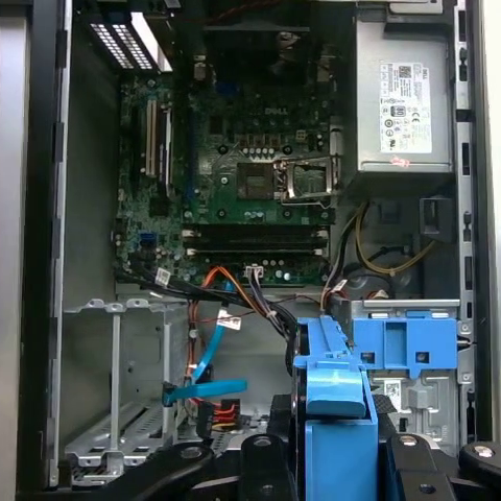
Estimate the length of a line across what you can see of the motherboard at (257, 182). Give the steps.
Physical size ≈ 24.8 cm
Edges: (118, 176), (335, 186)
Apparent size = √((335 - 118)² + (186 - 176)²) = 217 px
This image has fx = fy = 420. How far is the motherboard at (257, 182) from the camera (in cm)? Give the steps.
Distance from the camera = focal length × physical size / apparent size = 420 × 24.8 / 217 = 48.0 cm
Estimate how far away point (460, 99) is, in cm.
33.4
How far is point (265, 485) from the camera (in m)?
0.090
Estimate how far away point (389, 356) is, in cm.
32.1
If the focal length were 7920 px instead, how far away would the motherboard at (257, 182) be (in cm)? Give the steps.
Distance from the camera = focal length × physical size / apparent size = 7920 × 24.8 / 217 = 905.1 cm
